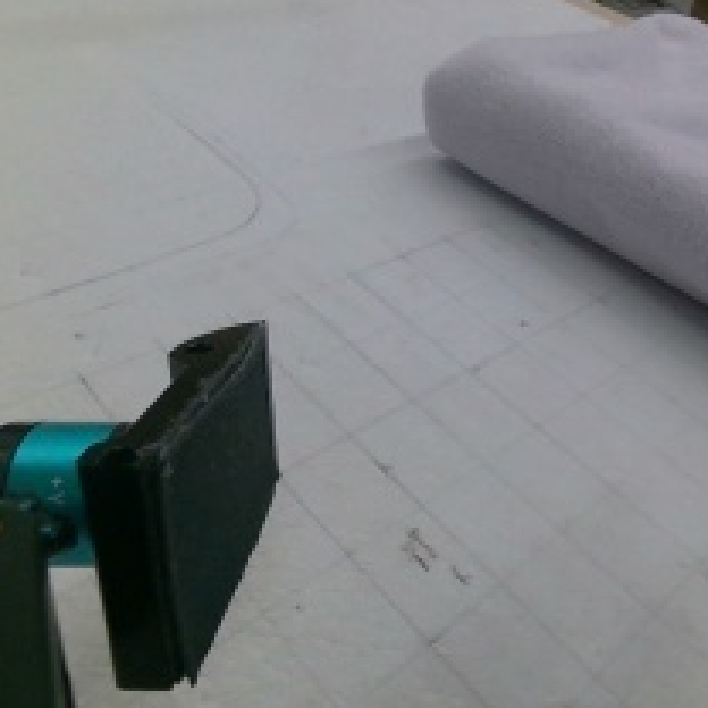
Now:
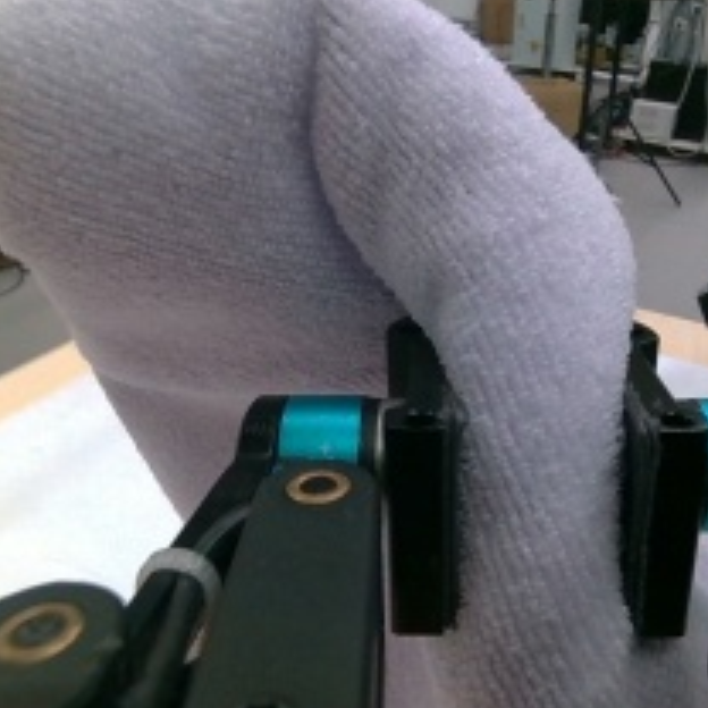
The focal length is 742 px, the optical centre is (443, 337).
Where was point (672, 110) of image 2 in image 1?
out of view
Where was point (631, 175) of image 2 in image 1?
out of view
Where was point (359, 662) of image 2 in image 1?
on the gripper
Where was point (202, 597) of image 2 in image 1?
on the gripper
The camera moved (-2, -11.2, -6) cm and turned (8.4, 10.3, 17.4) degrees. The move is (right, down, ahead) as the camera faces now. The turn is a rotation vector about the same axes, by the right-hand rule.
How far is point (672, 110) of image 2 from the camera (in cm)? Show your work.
In image 1: out of view, so can't triangulate
Depth by eye ≈ 311.2 cm
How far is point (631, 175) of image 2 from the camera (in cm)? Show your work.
In image 1: out of view, so can't triangulate
Depth by eye ≈ 306.7 cm
